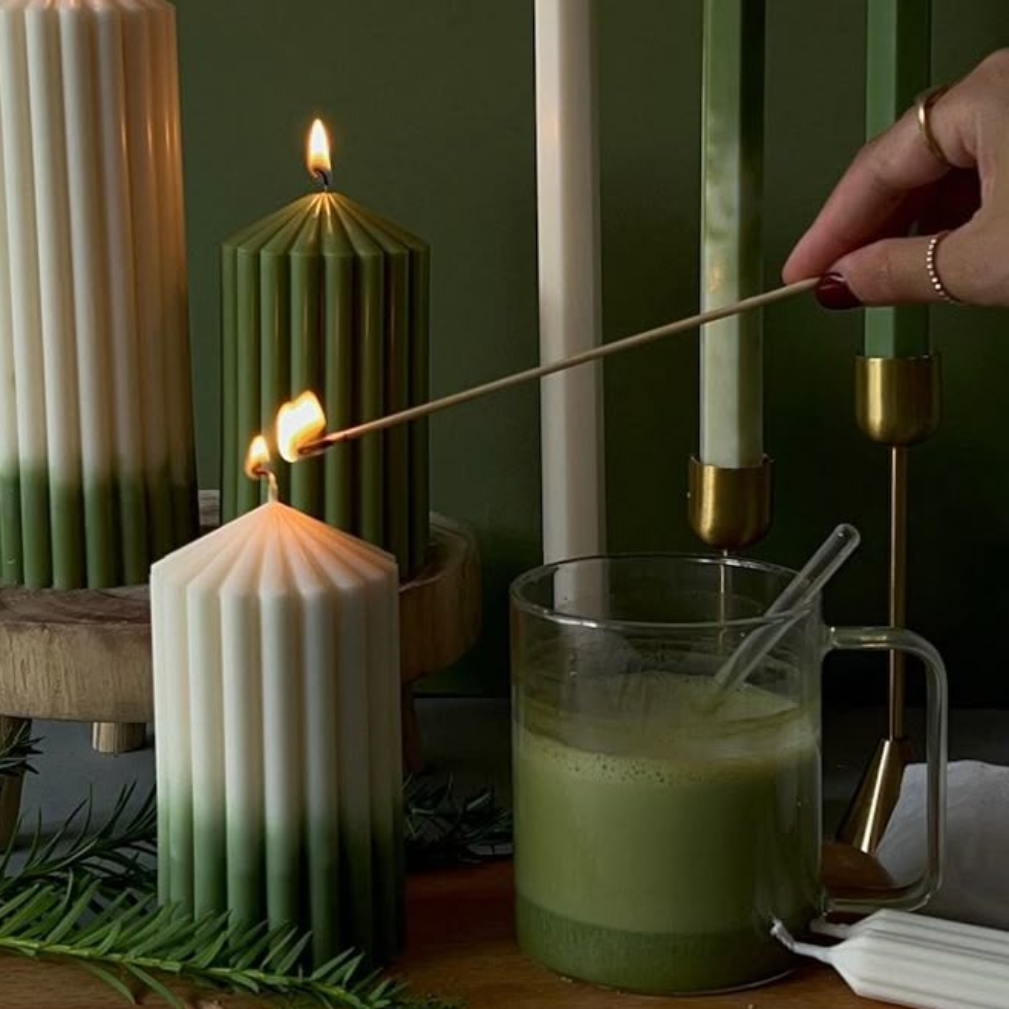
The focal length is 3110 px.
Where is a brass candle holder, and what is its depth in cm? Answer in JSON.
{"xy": [897, 431], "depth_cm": 81.8}
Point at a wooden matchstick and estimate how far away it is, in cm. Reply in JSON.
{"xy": [558, 368], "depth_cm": 76.1}
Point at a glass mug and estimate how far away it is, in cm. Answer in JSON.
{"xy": [677, 772], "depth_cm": 70.2}
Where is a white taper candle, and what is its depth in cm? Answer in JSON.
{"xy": [570, 118], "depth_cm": 81.3}
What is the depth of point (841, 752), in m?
0.90
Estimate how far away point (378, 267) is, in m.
0.80
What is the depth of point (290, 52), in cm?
95.3
